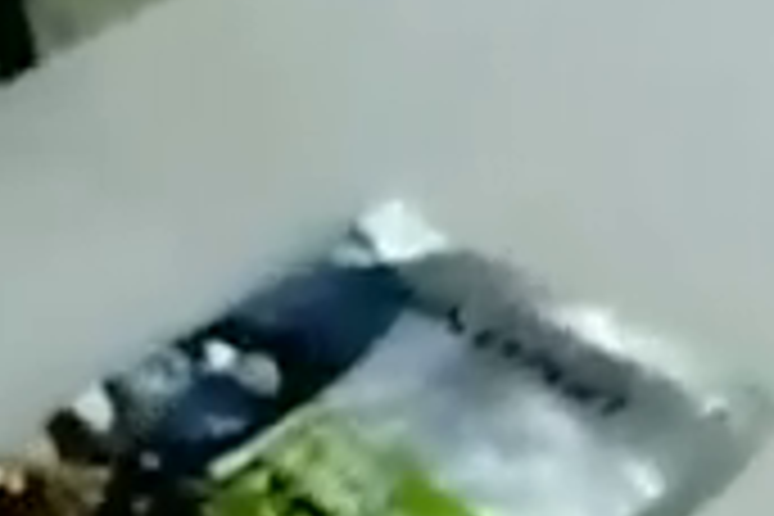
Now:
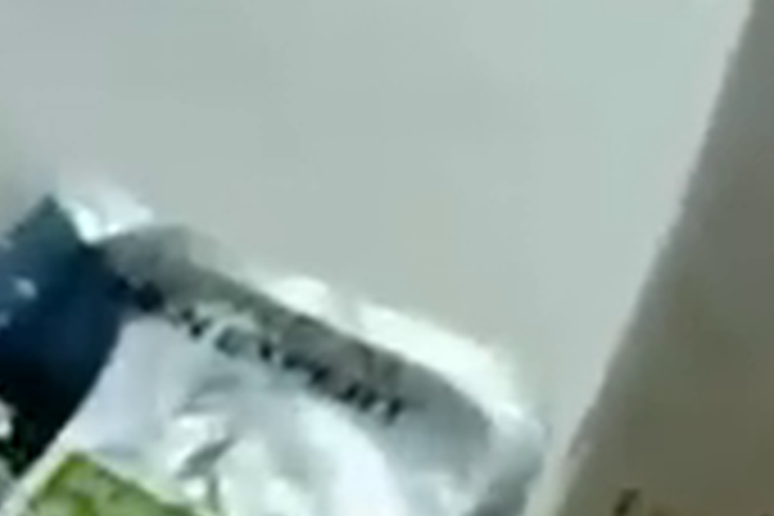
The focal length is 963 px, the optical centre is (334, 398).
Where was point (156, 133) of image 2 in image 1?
out of view
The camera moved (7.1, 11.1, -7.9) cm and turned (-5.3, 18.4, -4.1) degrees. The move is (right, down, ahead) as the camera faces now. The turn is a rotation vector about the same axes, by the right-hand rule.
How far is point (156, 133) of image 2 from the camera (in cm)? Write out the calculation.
In image 1: out of view, so can't triangulate
Estimated depth ≈ 23.5 cm
